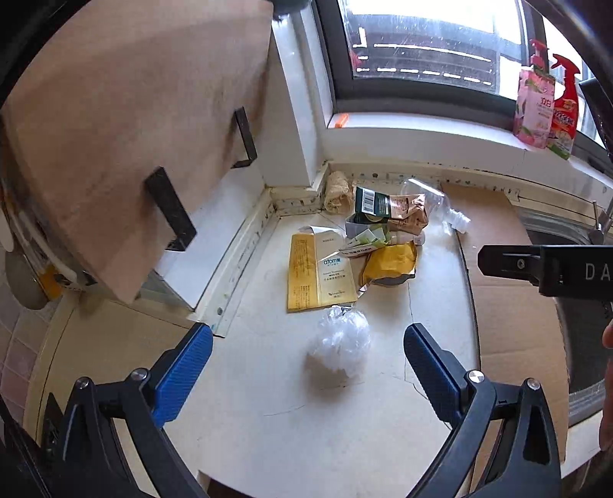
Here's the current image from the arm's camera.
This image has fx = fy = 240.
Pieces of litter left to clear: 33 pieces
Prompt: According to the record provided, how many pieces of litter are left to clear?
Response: There are 33 pieces of litter left to clear.

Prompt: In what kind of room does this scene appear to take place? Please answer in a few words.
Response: In a kitchen

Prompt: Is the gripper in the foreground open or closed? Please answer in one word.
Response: Open

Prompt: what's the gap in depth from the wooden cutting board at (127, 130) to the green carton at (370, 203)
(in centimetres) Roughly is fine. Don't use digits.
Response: Twenty centimetres

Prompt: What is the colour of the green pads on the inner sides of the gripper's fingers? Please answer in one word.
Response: Blue

